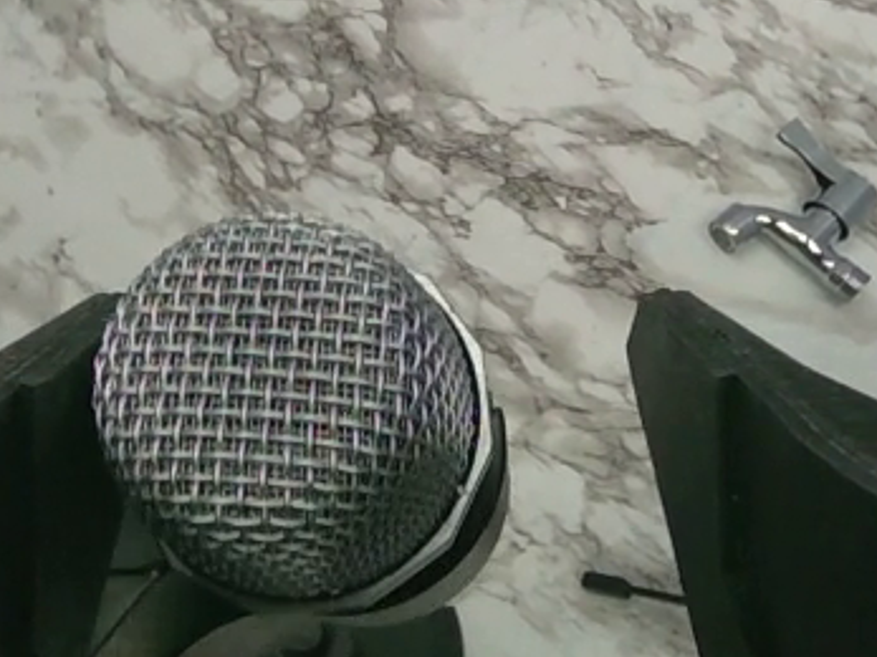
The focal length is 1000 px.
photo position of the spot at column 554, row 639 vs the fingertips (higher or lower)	lower
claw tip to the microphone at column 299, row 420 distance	4 centimetres
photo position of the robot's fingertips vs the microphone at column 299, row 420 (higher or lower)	higher
